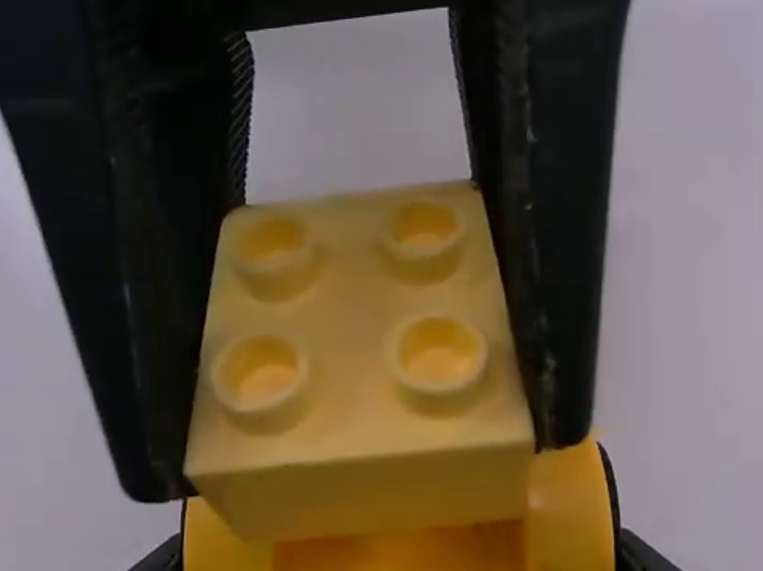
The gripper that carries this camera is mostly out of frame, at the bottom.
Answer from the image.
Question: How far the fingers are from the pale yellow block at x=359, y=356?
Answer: Around 1.8 inches.

